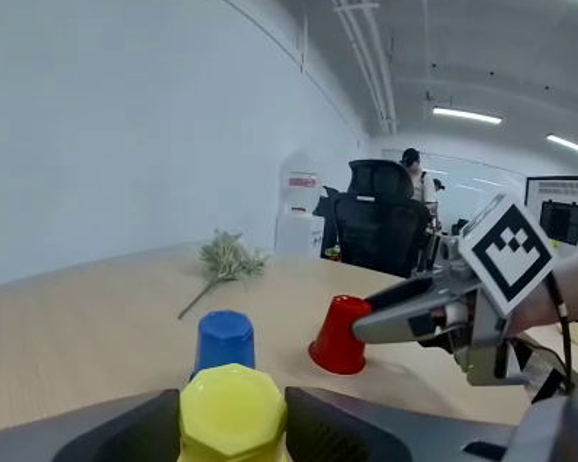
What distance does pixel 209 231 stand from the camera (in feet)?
3.591

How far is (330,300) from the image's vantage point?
444 mm

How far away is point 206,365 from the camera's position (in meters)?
0.150

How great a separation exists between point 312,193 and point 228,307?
1459 mm

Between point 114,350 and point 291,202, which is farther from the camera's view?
point 291,202

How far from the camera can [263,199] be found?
154.2cm

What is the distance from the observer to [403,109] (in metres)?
4.853

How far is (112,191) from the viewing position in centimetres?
62.4

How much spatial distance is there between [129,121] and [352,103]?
3680 mm

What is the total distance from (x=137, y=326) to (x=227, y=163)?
1064 millimetres

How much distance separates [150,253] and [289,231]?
3.940 feet

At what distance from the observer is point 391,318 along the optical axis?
0.186 m

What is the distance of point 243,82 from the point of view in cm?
122.7

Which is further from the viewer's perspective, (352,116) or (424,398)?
(352,116)

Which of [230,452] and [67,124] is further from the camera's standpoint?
[67,124]

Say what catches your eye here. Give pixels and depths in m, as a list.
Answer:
- yellow cup (230, 446): 0.054 m
- blue cup (224, 342): 0.151 m

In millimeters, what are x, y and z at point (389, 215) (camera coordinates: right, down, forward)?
(447, -77, 983)

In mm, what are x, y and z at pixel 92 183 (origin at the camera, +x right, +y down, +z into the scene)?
(-630, -195, 554)
